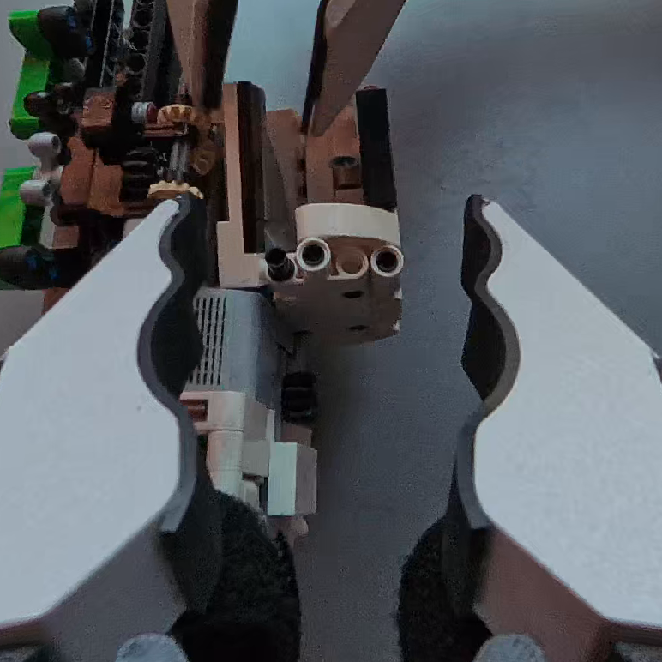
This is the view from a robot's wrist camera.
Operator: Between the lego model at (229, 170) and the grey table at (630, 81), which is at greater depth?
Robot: The grey table.
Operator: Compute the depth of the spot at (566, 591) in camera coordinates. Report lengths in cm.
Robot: Approx. 6.7 cm.
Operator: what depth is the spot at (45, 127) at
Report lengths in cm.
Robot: Approx. 17.1 cm.
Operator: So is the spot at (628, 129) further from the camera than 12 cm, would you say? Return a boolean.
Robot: True
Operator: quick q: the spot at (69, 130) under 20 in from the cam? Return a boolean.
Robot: True
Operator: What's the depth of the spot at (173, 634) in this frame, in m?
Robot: Approx. 0.181 m.
